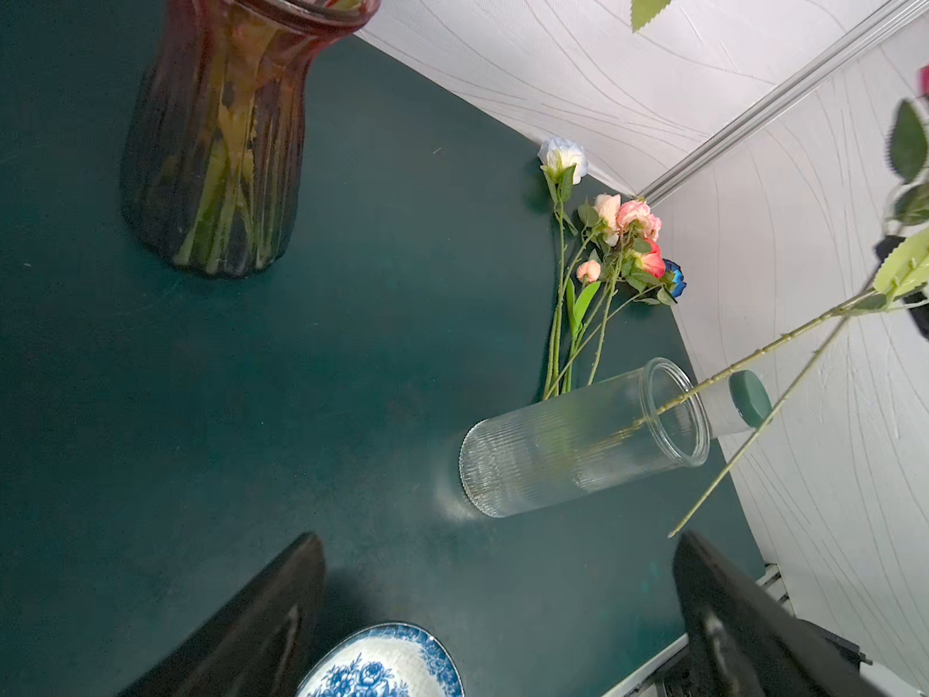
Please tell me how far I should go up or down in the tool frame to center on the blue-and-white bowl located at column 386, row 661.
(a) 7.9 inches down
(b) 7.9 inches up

(a) 7.9 inches down

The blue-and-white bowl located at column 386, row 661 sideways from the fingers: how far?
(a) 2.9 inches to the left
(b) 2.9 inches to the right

(a) 2.9 inches to the left

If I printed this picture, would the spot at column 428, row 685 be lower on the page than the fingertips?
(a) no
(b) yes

(b) yes

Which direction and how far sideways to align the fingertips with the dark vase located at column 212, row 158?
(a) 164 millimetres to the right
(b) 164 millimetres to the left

(b) 164 millimetres to the left

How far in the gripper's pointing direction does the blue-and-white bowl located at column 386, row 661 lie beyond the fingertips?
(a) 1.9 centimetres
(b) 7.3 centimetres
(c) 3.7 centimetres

(b) 7.3 centimetres

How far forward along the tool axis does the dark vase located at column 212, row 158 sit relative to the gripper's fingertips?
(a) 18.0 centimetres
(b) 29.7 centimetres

(a) 18.0 centimetres

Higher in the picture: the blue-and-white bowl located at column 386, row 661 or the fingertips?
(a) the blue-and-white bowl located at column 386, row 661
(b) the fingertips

(b) the fingertips

